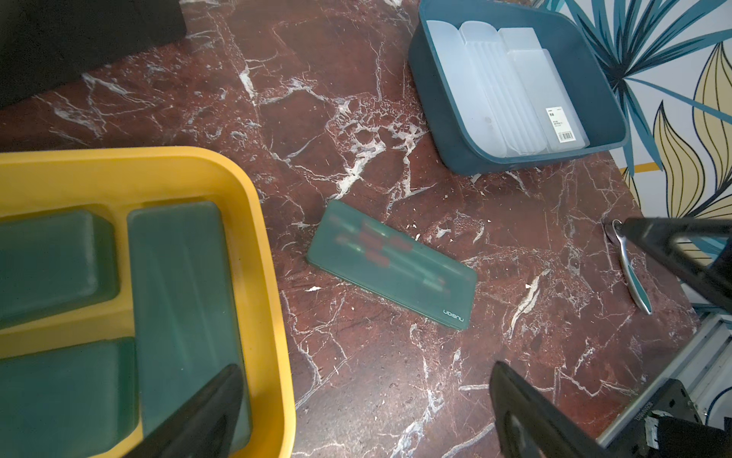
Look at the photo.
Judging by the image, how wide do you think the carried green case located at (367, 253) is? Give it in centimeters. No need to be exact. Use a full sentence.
The physical width of the carried green case located at (367, 253) comes out to 7 cm.
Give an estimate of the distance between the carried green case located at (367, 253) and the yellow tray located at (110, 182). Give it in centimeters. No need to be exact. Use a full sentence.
Measured point to point, the carried green case located at (367, 253) and the yellow tray located at (110, 182) are 23 cm apart.
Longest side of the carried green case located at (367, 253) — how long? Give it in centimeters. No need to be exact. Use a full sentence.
The longest visible dimension of the carried green case located at (367, 253) is 20 cm.
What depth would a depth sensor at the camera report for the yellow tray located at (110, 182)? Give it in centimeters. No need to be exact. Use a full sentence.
The distance between the lens and the yellow tray located at (110, 182) is 20 cm.
